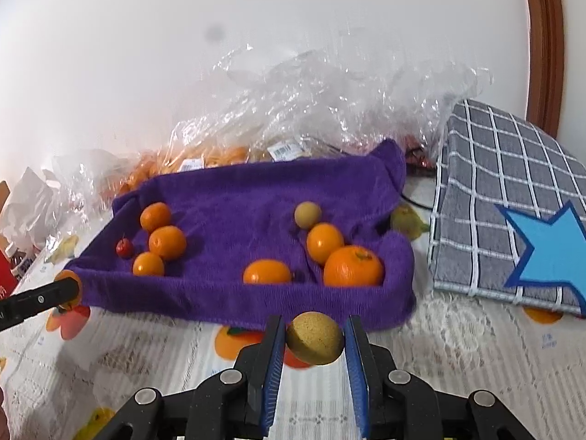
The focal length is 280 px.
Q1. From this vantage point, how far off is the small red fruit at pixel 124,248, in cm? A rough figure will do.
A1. I'd say 27 centimetres.

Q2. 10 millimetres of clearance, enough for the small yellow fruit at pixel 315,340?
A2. No

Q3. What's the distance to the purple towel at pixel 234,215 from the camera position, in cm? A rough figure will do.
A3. The depth is 32 centimetres.

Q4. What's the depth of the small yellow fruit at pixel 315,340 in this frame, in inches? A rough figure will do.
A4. It's 4 inches away.

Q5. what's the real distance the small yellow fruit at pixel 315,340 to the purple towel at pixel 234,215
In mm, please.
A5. Around 240 millimetres, point to point.

